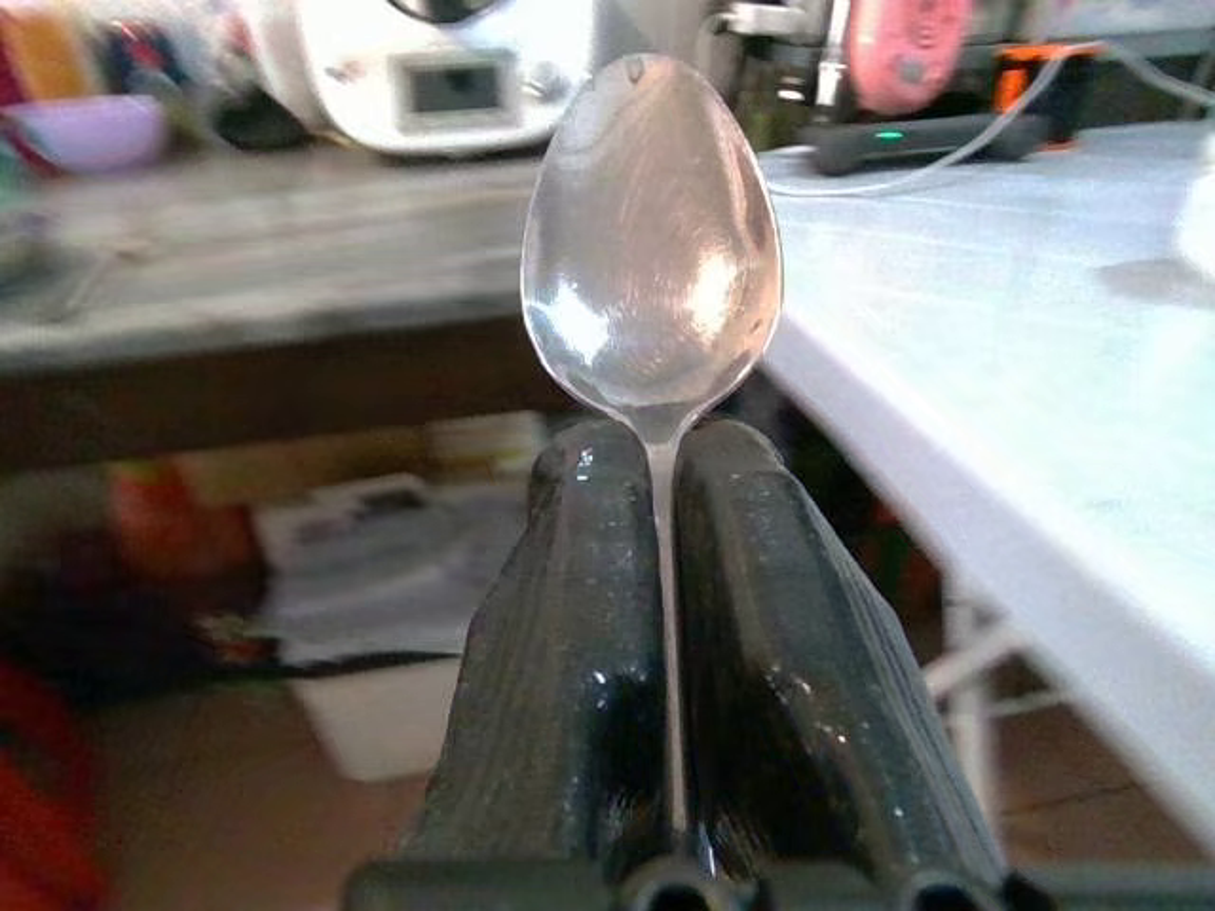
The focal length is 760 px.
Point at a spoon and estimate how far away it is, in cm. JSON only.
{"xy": [652, 245], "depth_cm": 11.2}
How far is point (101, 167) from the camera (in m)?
0.76
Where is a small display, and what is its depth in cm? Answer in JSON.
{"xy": [445, 90], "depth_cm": 71.1}
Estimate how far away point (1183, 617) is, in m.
0.19
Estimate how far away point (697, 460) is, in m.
0.09
